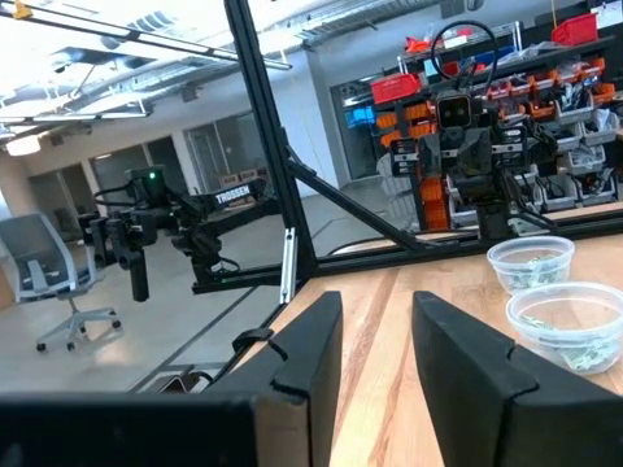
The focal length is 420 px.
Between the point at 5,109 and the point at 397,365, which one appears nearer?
the point at 397,365

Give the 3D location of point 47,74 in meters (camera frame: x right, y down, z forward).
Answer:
(-3.271, -1.974, 5.366)

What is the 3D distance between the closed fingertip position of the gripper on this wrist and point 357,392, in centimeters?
35.4

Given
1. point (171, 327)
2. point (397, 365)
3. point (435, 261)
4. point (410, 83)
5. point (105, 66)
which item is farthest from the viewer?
point (105, 66)

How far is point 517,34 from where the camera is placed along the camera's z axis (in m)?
3.615

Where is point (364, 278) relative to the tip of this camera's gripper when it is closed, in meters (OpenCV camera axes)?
(0.080, 0.062, 0.651)

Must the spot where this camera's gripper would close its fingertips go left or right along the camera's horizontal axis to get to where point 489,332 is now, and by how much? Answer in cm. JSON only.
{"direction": "right", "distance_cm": 1.7}

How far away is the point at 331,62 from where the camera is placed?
17.959ft

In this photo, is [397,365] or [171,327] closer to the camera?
[397,365]

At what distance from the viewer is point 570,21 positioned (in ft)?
6.309

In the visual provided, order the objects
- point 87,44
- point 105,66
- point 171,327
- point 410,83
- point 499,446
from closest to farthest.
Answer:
point 499,446 → point 410,83 → point 171,327 → point 87,44 → point 105,66

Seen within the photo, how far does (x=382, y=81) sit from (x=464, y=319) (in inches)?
110.32

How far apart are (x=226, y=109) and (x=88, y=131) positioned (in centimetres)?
187.5

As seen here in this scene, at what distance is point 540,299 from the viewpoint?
42.4 centimetres

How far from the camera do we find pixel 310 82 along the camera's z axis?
559.2 centimetres

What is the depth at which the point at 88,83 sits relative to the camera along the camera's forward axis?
5579 millimetres

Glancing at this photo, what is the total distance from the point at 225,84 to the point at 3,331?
3867mm

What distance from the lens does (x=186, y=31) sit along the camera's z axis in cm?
498.8

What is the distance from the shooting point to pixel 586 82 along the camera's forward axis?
6.284 feet

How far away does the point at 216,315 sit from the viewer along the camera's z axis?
345.2 cm

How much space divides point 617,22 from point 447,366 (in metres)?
4.517

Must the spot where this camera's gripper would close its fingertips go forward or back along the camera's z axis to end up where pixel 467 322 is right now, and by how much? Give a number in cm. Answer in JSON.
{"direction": "back", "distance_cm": 2.5}

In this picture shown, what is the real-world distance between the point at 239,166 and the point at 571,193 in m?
4.381

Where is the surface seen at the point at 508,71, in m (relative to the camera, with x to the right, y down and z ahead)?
(1.014, -0.833, 2.097)

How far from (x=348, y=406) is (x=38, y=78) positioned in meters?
6.375

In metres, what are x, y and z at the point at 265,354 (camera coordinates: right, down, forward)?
(-0.008, 0.020, 0.070)

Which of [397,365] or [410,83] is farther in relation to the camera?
[410,83]
